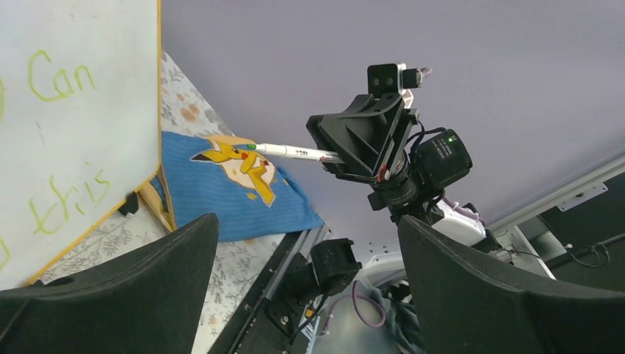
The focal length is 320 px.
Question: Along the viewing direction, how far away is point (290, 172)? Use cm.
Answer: 89.1 centimetres

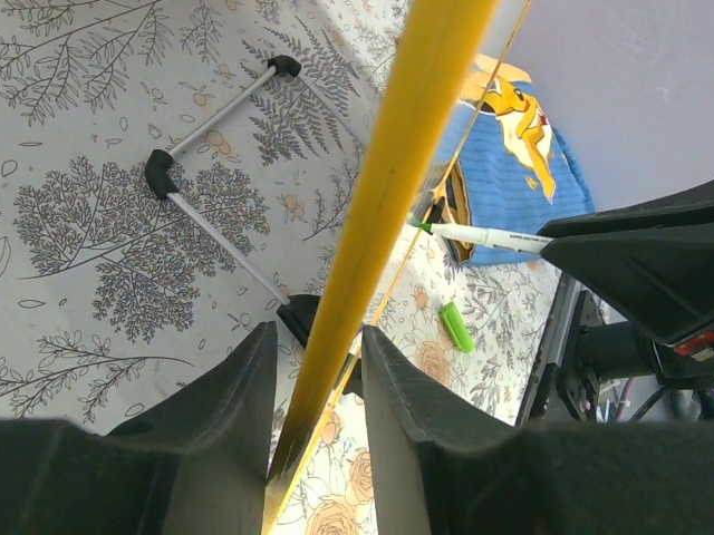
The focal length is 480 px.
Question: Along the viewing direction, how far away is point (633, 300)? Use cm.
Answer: 25.1 centimetres

